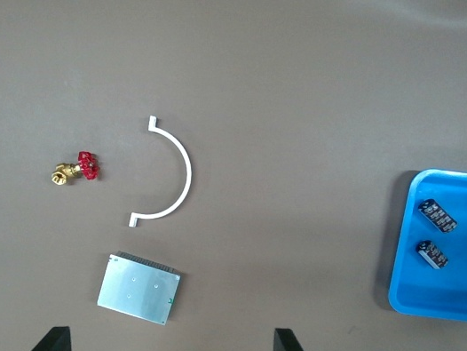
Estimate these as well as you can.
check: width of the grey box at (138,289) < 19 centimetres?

yes

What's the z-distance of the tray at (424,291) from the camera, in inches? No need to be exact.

25 inches

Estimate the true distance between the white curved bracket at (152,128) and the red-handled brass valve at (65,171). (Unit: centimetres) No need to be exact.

17 centimetres

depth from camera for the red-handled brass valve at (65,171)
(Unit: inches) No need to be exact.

24 inches

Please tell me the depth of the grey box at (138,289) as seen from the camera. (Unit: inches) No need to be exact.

24 inches

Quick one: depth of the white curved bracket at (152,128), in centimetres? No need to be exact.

60 centimetres

